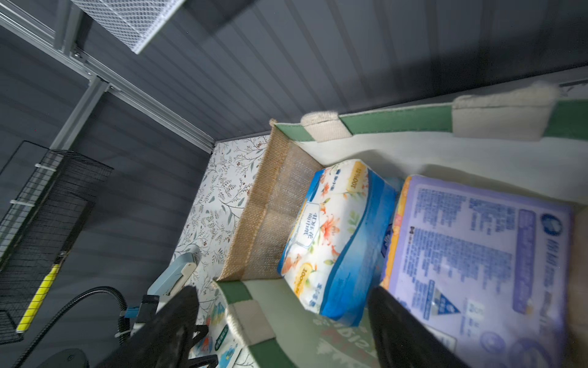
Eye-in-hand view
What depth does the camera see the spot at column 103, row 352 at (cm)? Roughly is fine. 62 cm from the camera.
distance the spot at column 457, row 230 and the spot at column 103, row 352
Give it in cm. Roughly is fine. Roughly 93 cm in a straight line.
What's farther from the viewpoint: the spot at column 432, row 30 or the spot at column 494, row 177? Farther: the spot at column 432, row 30
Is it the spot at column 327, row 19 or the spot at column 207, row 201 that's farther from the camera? That would be the spot at column 207, row 201.
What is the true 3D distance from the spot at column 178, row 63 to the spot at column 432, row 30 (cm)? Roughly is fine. Straight line: 51 cm.
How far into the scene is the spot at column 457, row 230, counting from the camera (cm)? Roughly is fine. Roughly 16 cm from the viewpoint.
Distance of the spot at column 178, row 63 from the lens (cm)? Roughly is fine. It's about 49 cm away.
